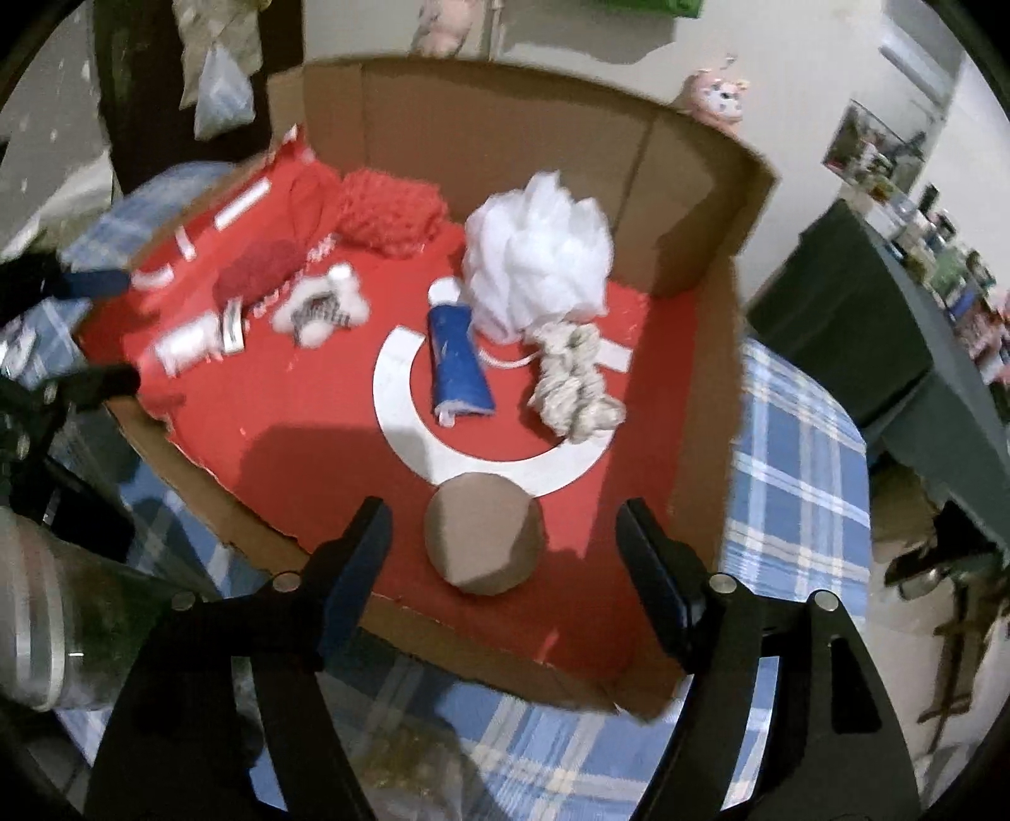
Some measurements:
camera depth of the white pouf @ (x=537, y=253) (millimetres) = 198
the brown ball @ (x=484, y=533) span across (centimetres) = 5.3
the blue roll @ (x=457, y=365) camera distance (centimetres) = 19.5
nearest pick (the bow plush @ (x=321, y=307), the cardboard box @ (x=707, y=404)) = cardboard box
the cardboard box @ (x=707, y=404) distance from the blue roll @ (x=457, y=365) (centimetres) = 12.3
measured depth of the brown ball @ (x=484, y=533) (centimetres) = 15.8
